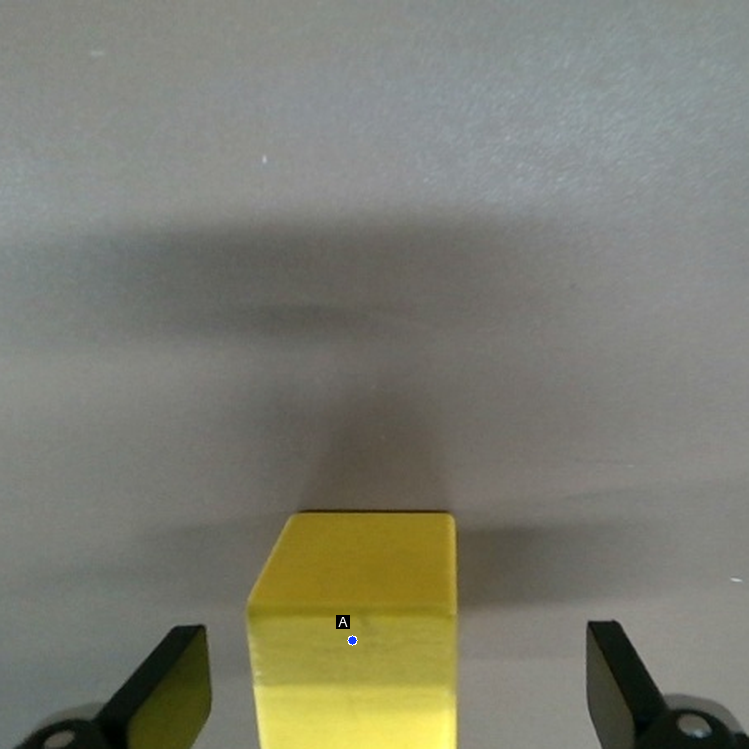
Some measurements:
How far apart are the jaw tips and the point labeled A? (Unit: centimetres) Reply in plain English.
roughly 2.3 cm
